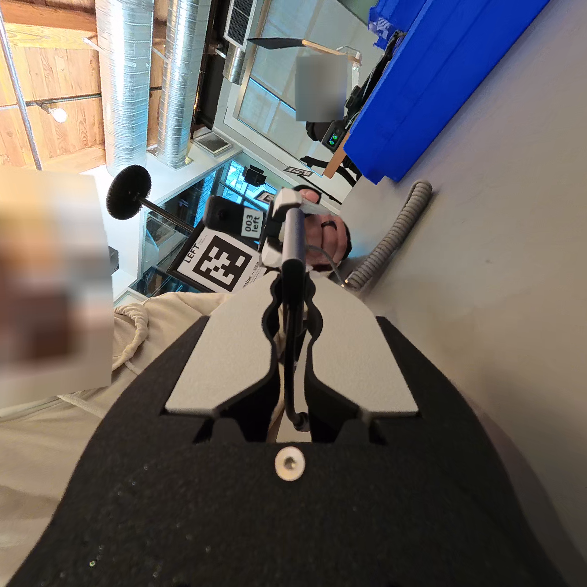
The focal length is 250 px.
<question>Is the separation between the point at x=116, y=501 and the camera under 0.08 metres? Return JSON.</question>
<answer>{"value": true}</answer>
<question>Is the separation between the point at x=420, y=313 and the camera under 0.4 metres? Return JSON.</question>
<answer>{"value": true}</answer>
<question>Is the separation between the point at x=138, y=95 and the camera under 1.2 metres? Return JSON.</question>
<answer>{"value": false}</answer>
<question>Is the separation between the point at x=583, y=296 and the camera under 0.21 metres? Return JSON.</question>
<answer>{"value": true}</answer>
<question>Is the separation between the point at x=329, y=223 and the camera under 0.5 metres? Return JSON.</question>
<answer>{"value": true}</answer>
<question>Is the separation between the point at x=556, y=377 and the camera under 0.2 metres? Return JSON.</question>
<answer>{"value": true}</answer>
